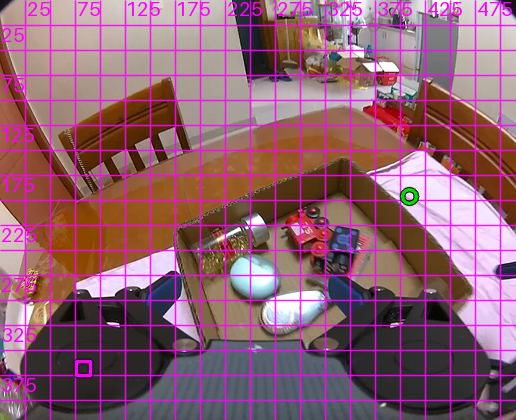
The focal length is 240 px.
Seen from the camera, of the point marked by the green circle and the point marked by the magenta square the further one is the point marked by the green circle.
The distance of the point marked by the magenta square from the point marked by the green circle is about 0.42 m.
